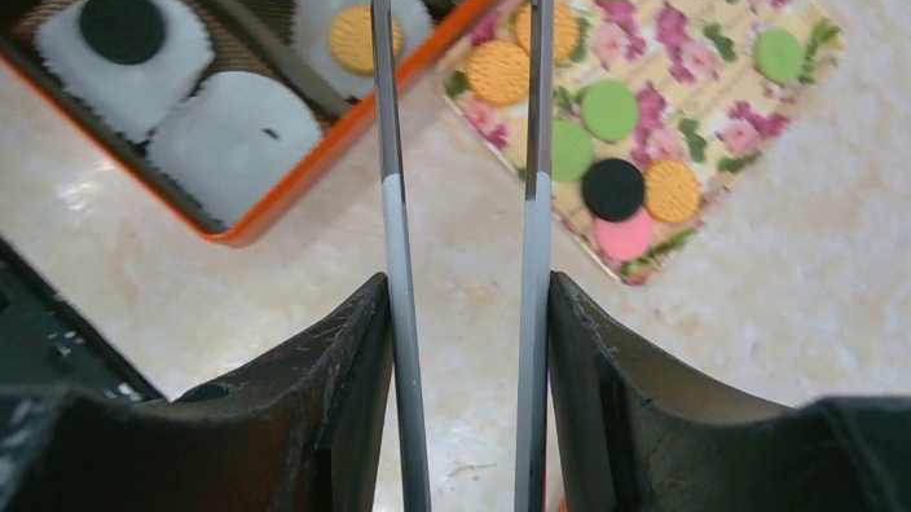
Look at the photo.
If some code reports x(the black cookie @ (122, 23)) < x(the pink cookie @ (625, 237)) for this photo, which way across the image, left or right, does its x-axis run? right
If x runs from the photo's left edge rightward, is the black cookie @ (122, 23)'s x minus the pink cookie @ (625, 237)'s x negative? yes
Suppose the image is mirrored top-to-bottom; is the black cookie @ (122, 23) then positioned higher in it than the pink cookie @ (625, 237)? no
